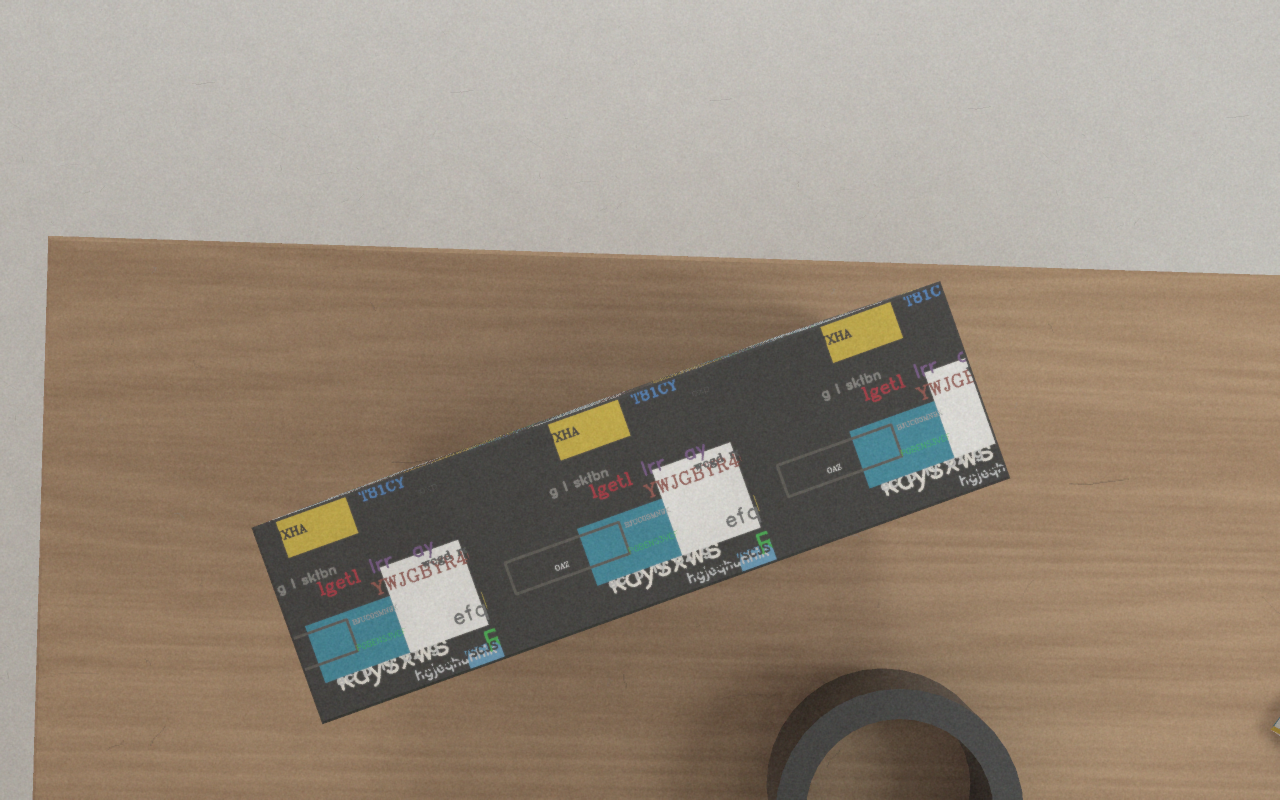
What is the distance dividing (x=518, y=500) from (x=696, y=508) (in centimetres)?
4.8

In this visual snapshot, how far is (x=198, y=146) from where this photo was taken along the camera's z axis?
56.53 inches

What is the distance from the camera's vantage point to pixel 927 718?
674 mm

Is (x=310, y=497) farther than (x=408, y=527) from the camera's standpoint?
Yes

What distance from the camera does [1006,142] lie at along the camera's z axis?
1436 mm

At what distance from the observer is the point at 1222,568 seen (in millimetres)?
721

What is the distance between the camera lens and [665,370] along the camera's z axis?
0.720 m

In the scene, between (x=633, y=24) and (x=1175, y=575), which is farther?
(x=633, y=24)

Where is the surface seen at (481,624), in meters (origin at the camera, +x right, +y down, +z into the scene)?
(-0.043, 0.060, 0.449)

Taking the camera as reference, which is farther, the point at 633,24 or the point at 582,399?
the point at 633,24

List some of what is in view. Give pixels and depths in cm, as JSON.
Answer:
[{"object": "box", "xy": [630, 501], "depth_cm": 44.9}]

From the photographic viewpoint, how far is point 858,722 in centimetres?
67.4

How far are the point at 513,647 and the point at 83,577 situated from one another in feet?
1.119

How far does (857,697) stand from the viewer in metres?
0.673

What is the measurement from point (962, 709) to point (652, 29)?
889 millimetres

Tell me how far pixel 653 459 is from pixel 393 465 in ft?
0.962

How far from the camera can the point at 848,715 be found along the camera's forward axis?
0.674 m

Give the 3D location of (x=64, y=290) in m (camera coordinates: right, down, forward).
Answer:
(-0.248, -0.047, 0.720)
